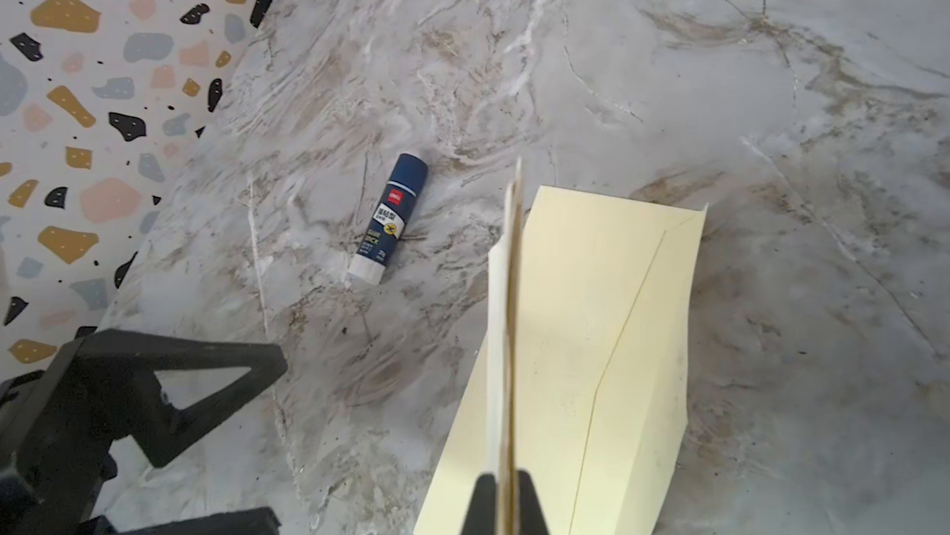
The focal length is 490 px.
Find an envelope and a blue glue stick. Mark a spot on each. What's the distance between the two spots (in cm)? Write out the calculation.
Envelope: at (607, 257), depth ≈ 29.8 cm
Blue glue stick: at (406, 182), depth ≈ 38.1 cm
Difference in the image plane ≈ 14.8 cm
Depth difference = 38.1 − 29.8 = 8.3 cm
Total distance = √(difference in the image plane² + depth difference²) = √(14.8² + 8.3²) = 17.0 cm
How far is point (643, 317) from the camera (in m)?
0.27
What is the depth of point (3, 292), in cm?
16.7
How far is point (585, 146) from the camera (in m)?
0.34
